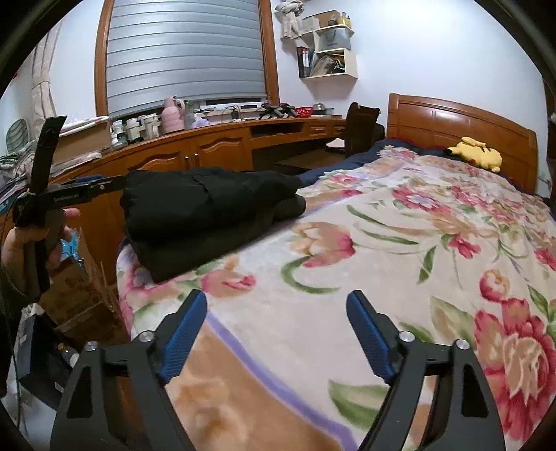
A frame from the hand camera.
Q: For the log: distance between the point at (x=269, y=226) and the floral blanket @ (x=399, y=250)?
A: 21.0cm.
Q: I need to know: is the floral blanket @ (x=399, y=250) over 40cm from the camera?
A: Nope.
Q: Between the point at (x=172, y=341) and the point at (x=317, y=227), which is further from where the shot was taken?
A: The point at (x=317, y=227).
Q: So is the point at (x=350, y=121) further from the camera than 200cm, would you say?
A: Nope.
